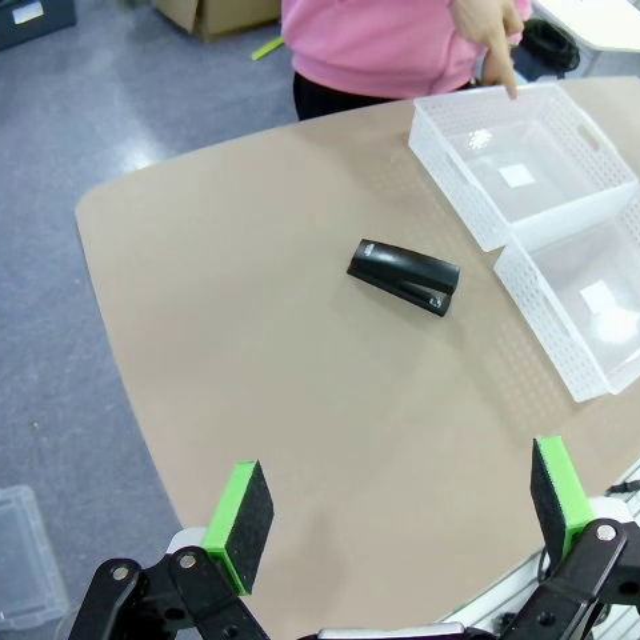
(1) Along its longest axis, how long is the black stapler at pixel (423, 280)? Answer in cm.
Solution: 10.9 centimeters
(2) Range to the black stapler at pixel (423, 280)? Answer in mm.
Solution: 494 millimeters
